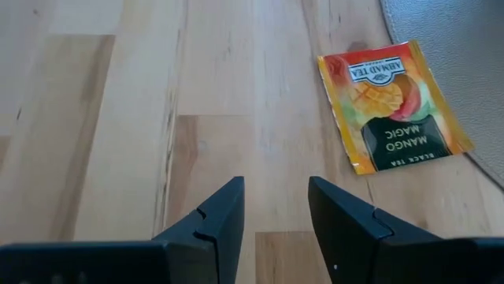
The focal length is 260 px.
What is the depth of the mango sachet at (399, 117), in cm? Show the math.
Physical span ≈ 7.4 cm
Edge pixels: (377, 48), (414, 163)
Span in pixels = sqrt((414 - 377)^2 + (163 - 48)^2) = 121 px
Depth = focal length * physical span / span in pixels = 260 * 7.4 / 121 = 15.9 cm
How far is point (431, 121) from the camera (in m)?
0.144
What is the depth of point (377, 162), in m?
0.135
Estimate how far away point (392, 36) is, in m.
0.166
